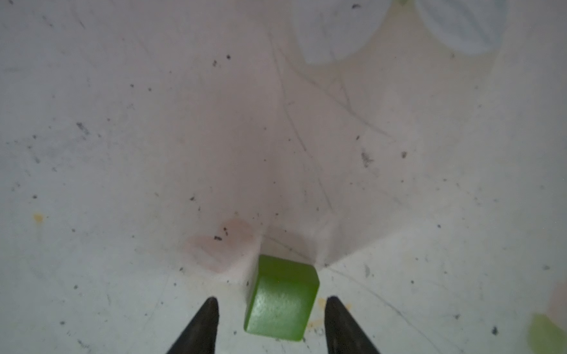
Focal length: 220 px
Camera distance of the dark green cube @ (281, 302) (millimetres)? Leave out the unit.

95

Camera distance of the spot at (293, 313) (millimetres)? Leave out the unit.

97

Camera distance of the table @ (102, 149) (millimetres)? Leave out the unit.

91

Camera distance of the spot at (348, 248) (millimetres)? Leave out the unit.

109

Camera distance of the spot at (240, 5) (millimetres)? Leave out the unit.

86

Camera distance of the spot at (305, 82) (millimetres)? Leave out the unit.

94

